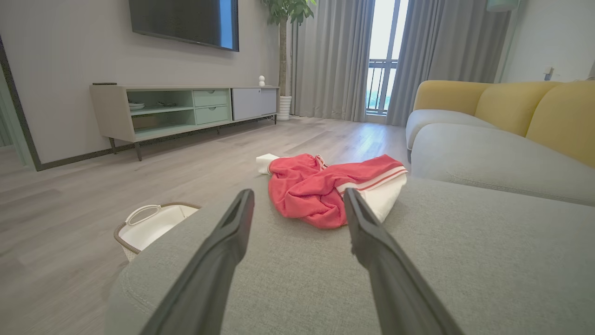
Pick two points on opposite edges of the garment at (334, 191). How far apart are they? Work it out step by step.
Physical size ~ 19.7 cm
Opposite edges: (269, 190), (398, 192)
Size in the image = sqrt((398 - 269)**2 + (192 - 190)**2) = 129 px
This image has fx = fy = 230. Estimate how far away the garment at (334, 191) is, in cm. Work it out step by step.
Distance = focal length * physical size / size in the image = 230 * 19.7 / 129 = 35.1 cm
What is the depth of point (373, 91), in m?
3.707
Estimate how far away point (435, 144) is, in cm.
99.1
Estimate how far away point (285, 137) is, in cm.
250.5
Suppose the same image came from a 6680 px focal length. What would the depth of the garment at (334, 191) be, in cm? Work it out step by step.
Distance = focal length * physical size / size in the image = 6680 * 19.7 / 129 = 1020.1 cm
